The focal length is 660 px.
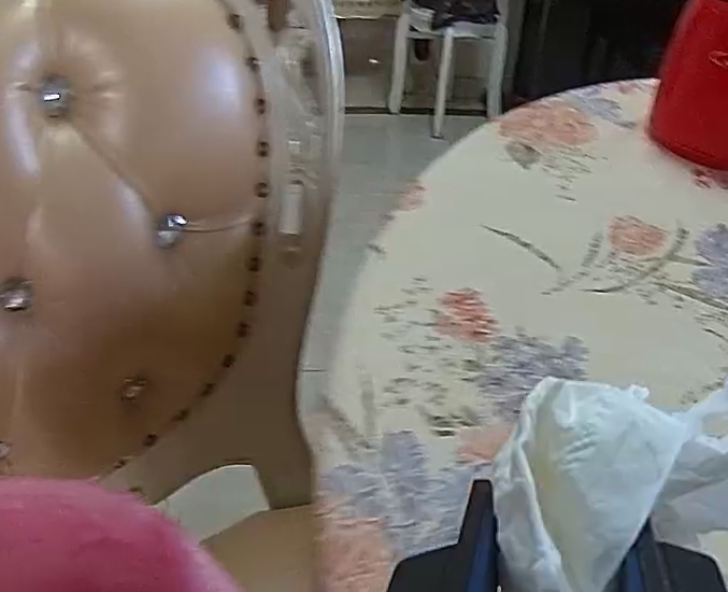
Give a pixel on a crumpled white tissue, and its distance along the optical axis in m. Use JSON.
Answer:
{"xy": [615, 461], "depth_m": 0.099}

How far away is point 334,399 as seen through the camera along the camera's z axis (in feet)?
1.14

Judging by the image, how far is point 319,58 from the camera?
471 mm

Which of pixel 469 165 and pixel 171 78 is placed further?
pixel 469 165

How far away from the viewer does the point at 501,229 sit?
479 mm

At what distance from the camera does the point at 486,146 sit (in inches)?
23.36

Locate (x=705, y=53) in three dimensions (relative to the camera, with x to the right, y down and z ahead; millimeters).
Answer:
(307, -238, 537)

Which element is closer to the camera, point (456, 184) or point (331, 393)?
point (331, 393)

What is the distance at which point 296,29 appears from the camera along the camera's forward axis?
0.46 metres

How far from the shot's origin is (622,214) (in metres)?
0.50

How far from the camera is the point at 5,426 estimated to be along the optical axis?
423 millimetres

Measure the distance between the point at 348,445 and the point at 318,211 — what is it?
0.813 feet

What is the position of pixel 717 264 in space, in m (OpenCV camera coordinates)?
(0.263, -0.027, 0.447)

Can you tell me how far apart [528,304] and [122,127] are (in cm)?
29.2

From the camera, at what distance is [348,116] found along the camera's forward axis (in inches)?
103.57

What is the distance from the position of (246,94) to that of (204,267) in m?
0.13

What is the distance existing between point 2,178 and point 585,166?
0.47m

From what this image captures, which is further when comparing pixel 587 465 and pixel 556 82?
pixel 556 82
